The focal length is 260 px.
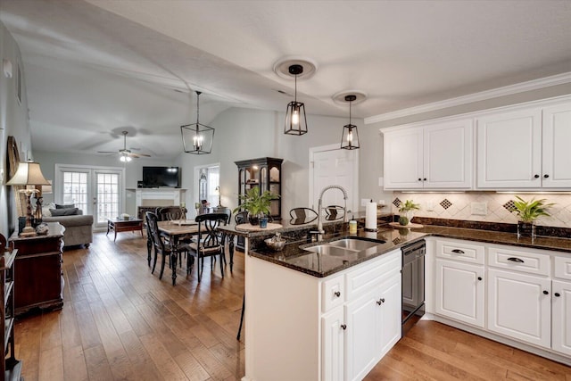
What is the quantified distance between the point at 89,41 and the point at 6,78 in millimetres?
1075

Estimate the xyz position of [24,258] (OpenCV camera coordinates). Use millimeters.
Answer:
(-2830, 735, 2785)

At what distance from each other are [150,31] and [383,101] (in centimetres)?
244

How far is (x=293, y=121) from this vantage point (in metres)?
2.20

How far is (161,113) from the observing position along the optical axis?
6.34 meters

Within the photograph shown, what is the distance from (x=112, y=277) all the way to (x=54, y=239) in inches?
47.9

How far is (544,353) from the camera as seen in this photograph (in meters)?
2.08

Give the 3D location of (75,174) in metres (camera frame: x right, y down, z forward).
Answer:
(-6.61, -0.51, 8.09)

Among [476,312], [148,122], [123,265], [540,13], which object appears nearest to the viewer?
[540,13]

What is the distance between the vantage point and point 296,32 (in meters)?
1.77

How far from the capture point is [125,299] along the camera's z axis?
314cm

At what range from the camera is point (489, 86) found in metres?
2.57

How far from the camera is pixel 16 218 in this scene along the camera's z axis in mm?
3578

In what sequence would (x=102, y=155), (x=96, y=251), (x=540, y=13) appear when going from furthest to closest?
(x=102, y=155)
(x=96, y=251)
(x=540, y=13)

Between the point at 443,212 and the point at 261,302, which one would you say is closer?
the point at 261,302

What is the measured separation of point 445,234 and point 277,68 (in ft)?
7.51

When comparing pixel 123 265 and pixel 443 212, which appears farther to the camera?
pixel 123 265

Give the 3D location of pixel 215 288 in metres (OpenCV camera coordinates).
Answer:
(-0.95, 1.33, 3.49)

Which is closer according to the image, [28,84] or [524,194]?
[524,194]

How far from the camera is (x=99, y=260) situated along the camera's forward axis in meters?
4.80

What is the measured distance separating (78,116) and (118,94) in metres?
1.66

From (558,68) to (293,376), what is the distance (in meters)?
3.17

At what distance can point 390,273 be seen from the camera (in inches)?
78.9
